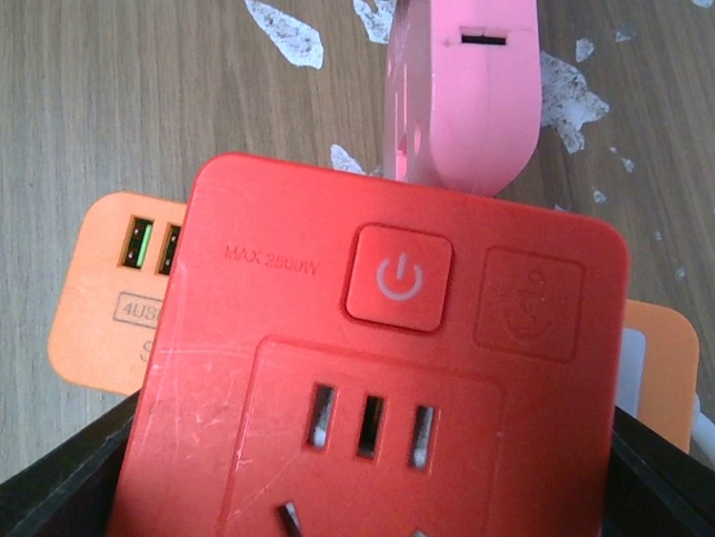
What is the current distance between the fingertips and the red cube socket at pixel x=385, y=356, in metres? About 0.038m
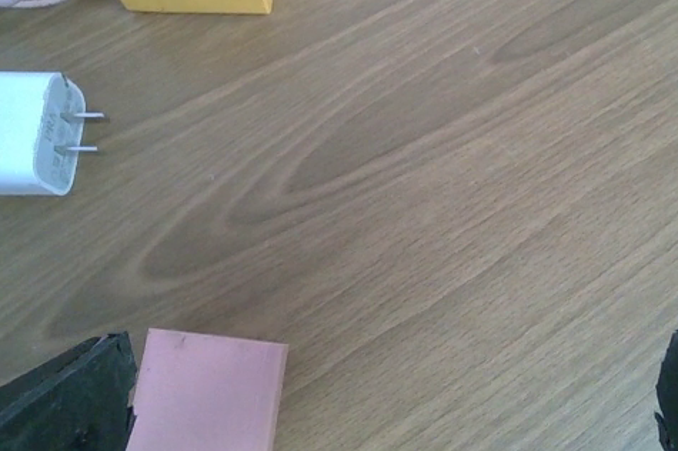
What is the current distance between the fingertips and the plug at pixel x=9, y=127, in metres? About 0.163m
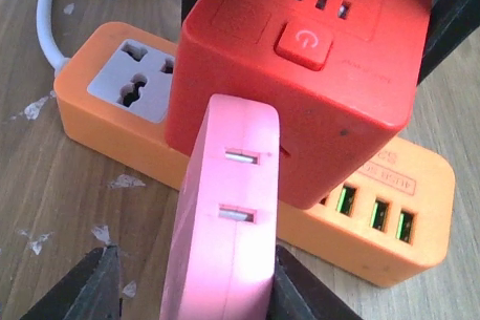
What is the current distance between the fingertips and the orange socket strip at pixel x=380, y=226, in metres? About 0.087m
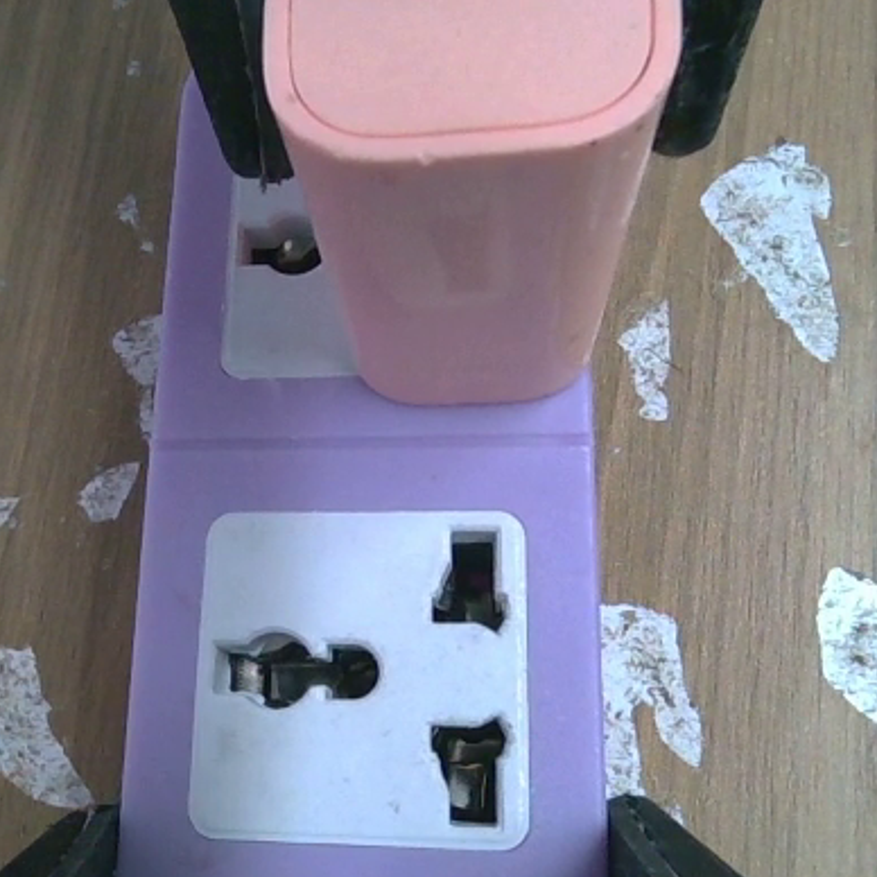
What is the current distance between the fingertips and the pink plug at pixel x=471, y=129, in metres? About 0.072m
